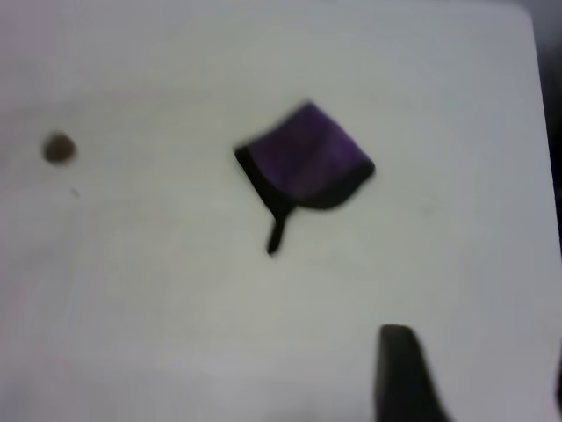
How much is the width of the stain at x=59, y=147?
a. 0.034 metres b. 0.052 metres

a.

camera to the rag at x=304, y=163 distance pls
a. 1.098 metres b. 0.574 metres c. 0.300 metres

b.

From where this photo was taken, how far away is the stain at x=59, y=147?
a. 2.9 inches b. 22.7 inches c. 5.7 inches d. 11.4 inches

b.

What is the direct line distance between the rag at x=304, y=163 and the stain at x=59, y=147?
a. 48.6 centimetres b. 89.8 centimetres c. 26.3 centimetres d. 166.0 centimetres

c.

